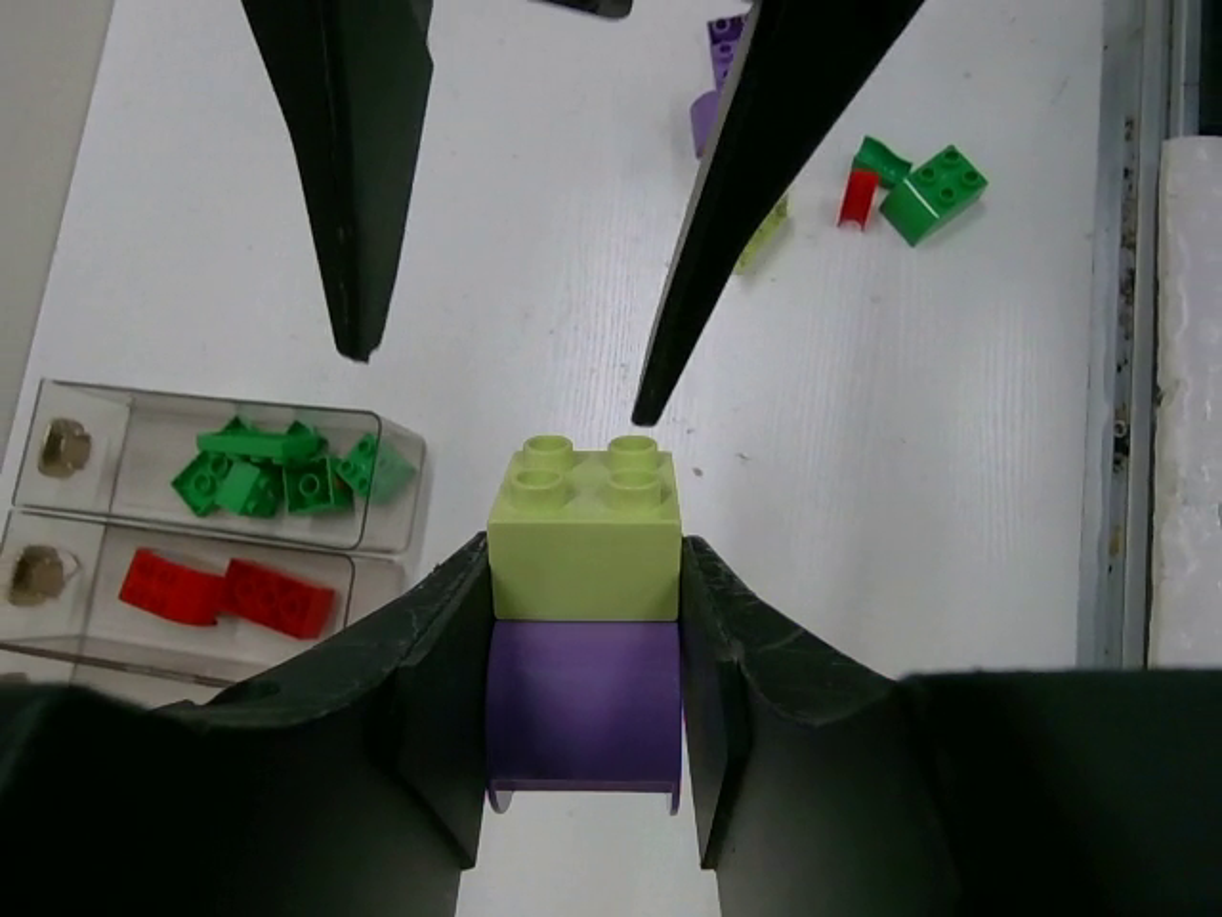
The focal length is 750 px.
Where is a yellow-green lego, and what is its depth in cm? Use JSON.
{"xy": [583, 524], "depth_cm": 12.2}
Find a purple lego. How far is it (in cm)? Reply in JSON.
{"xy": [583, 715], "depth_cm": 12.0}
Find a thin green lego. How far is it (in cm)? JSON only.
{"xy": [940, 190], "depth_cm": 41.2}
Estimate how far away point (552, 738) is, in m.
0.120
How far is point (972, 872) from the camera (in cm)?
3.1
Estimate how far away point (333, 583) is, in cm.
46.4
